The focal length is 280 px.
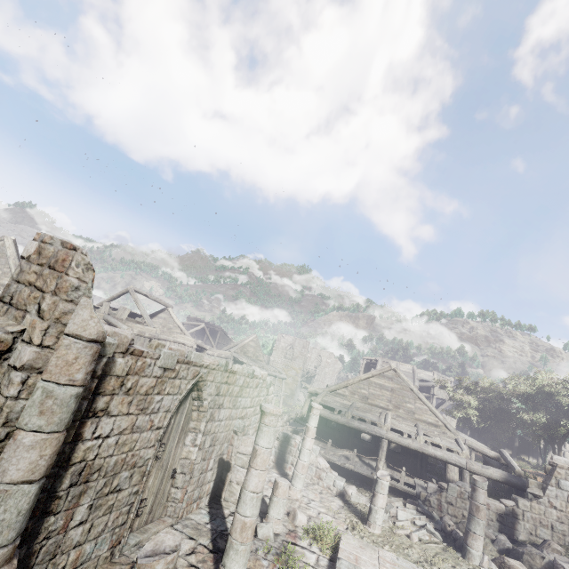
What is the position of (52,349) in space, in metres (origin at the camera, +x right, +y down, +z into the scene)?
(-3.42, 0.96, 4.19)

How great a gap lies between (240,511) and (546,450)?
121ft

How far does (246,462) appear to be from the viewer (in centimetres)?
1092

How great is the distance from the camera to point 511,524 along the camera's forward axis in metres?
12.4

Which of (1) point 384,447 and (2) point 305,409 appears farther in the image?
(2) point 305,409

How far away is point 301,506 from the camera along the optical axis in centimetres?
1211

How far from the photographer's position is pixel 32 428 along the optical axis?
13.0 feet

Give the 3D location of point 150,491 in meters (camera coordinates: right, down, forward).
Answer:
(-3.61, 5.58, 7.68)

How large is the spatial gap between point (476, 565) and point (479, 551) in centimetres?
46

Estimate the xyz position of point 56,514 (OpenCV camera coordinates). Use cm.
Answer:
(-407, 411, 508)

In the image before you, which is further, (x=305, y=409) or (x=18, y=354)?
(x=305, y=409)

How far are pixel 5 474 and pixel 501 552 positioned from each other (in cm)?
1605

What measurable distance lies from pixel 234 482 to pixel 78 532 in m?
6.25

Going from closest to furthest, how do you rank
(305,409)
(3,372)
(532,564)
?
(3,372) → (532,564) → (305,409)

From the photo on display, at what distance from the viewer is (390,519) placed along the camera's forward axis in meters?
12.5

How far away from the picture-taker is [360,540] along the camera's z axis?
33.1 ft

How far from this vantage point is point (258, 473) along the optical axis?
7.09 meters

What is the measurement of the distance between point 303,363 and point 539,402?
32.7m

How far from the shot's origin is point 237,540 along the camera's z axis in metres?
6.66

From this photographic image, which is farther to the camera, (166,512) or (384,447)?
(384,447)

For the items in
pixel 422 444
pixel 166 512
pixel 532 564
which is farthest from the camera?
pixel 422 444

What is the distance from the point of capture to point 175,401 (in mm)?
7605

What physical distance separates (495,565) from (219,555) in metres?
10.1
